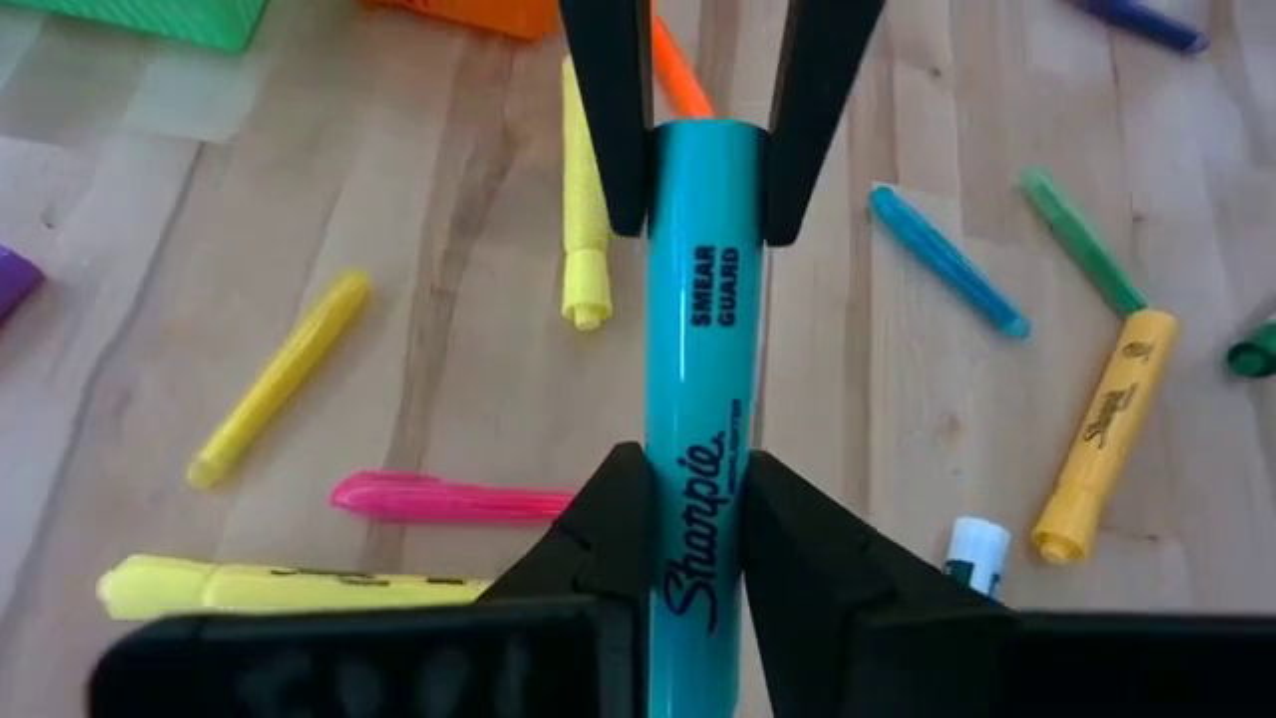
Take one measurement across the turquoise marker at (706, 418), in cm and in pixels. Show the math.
Actual size ≈ 1.5 cm
Endpoints: (646, 417), (750, 420)
Apparent size = √((750 − 646)² + (420 − 417)²) = 104 px
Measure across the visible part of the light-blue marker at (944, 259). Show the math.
Actual size ≈ 8.9 cm
Endpoints: (871, 193), (1028, 335)
Apparent size = √((1028 − 871)² + (335 − 193)²) = 212 px
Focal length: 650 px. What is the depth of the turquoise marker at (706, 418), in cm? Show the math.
Depth = focal length × actual size ÷ apparent size = 650 × 1.5 ÷ 104 = 9.4 cm
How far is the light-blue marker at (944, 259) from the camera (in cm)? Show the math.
Depth = focal length × actual size ÷ apparent size = 650 × 8.9 ÷ 212 = 27.3 cm
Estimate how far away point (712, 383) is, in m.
0.091
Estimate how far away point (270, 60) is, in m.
0.266
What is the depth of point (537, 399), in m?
0.235
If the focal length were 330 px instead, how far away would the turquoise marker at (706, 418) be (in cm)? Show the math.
Depth = focal length × actual size ÷ apparent size = 330 × 1.5 ÷ 104 = 4.8 cm
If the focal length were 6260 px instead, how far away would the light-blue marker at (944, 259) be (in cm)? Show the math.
Depth = focal length × actual size ÷ apparent size = 6260 × 8.9 ÷ 212 = 262.8 cm
